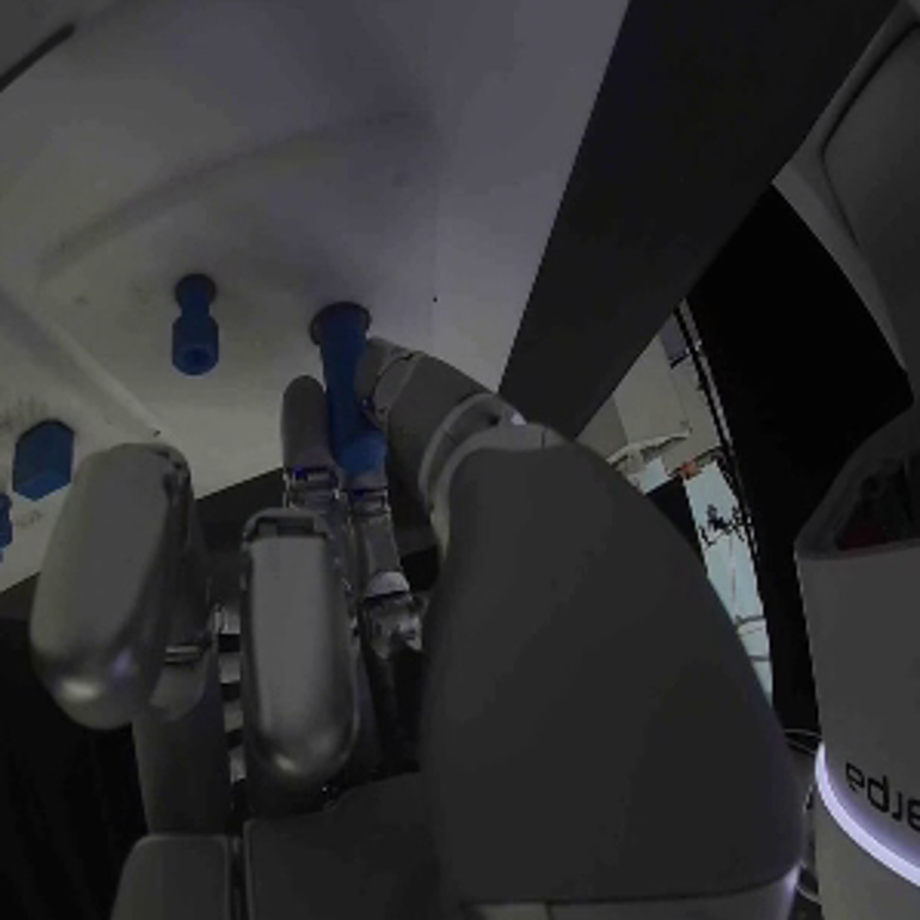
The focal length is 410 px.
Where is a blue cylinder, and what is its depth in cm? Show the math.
Location: (195, 333)
Opposite edges: (195, 275), (195, 373)
Size in pixels = 373 − 275 = 98 px
True size ≈ 2.3 cm
Depth = focal length × true size ÷ size in pixels = 410 × 2.3 ÷ 98 = 9.6 cm
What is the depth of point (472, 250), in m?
0.13
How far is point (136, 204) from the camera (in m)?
0.07
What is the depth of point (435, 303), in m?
0.15
